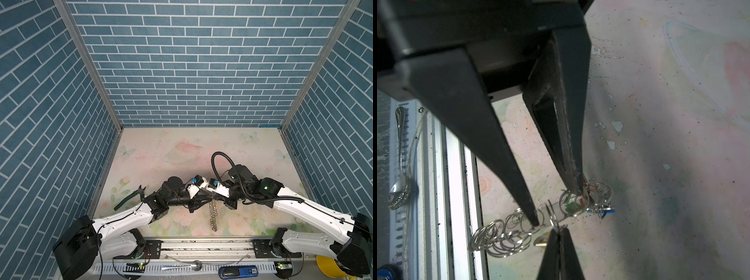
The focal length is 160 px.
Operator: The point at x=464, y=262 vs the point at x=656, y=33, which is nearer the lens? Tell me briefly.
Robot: That's the point at x=464, y=262.
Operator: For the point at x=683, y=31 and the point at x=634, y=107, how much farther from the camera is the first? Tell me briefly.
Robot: Approximately 5 cm.
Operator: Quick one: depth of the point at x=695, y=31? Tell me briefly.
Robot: Looks like 35 cm.
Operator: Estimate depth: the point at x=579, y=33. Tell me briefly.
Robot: Roughly 7 cm.
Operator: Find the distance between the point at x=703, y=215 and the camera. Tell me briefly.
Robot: Somewhere near 25 cm.
